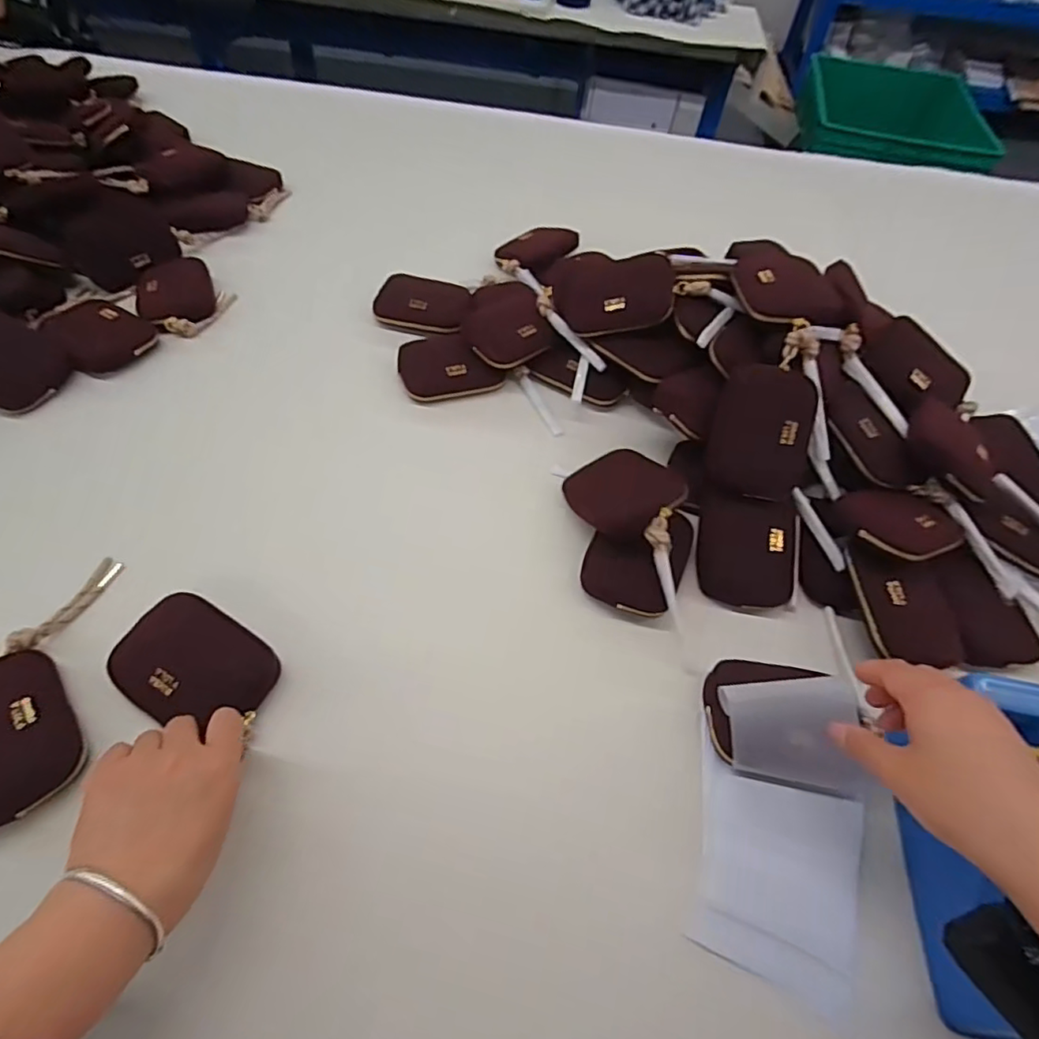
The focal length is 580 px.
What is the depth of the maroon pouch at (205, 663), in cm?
43.7
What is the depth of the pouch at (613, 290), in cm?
63.3
